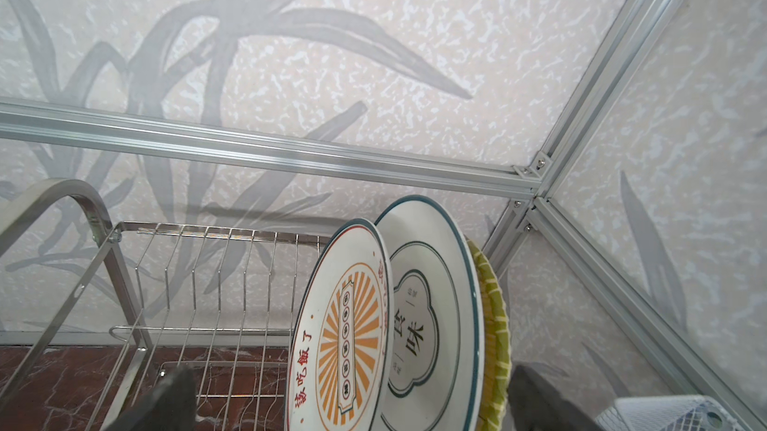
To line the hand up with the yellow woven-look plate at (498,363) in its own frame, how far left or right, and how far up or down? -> right: 8.3 centimeters, down: 6.9 centimeters
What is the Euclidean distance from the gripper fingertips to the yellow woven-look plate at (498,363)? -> roughly 12.3 centimeters
